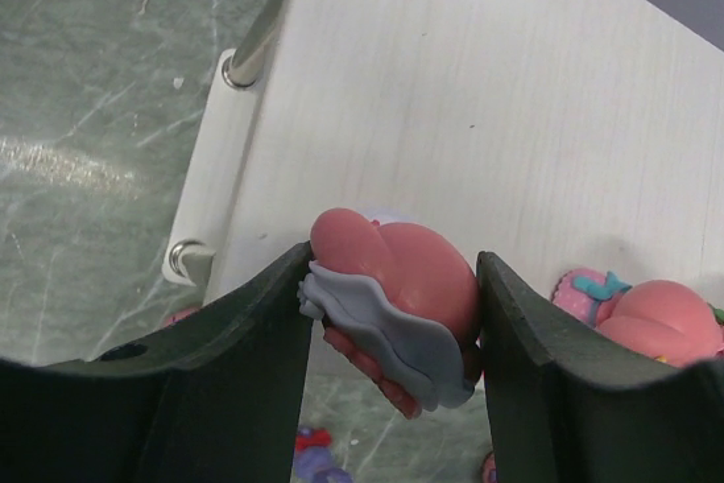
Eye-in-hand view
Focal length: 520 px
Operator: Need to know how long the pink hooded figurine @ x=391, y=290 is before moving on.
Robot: It's about 5.3 centimeters long.
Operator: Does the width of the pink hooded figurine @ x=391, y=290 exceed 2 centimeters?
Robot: Yes.
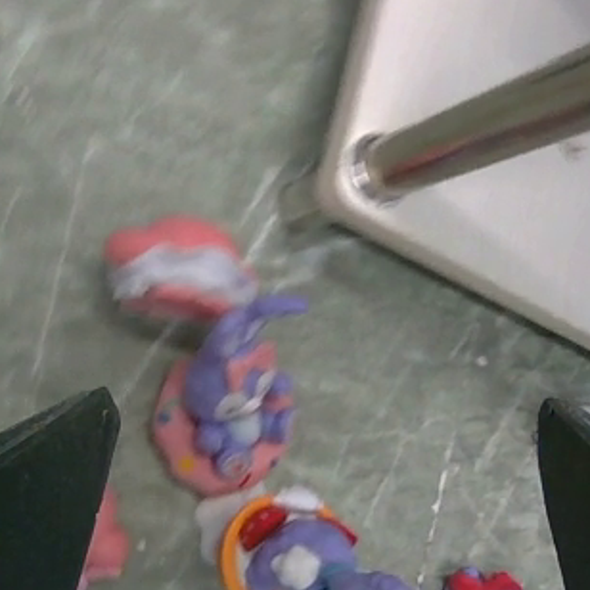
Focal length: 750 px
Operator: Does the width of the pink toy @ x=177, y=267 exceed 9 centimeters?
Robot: No.
